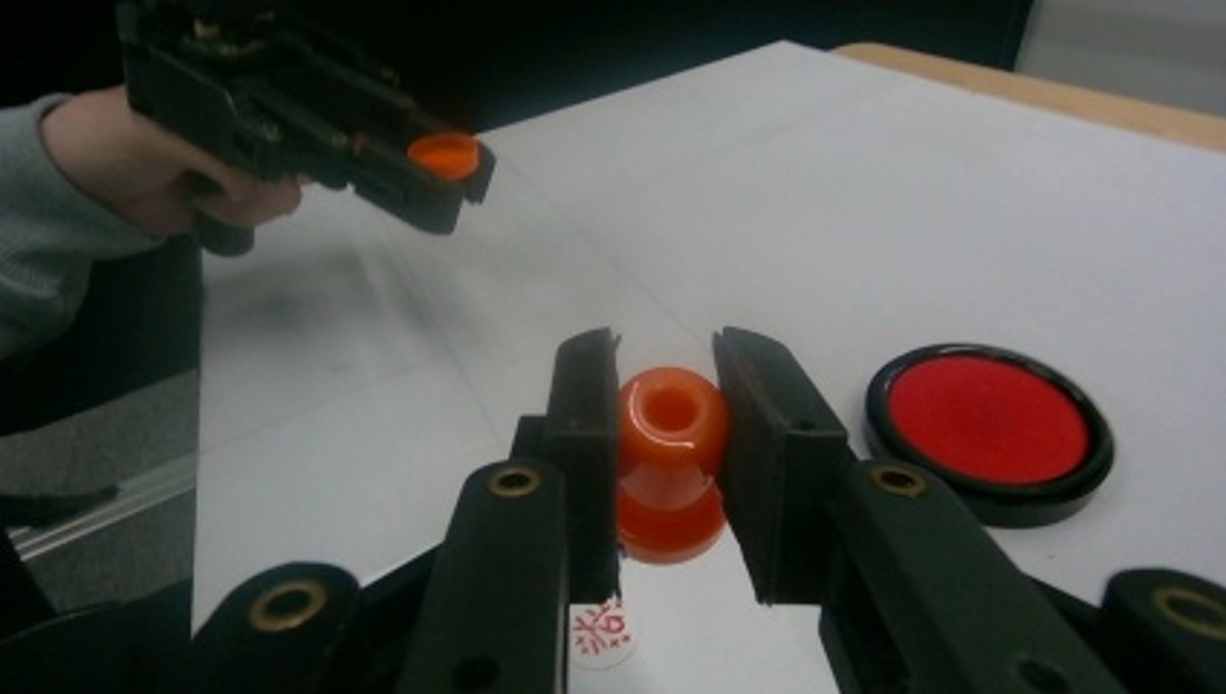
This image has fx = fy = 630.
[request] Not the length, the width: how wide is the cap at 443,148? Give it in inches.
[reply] 1.0 in
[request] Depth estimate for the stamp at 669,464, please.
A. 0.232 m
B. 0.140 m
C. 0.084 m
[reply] C
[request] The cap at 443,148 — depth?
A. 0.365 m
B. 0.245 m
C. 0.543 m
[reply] B
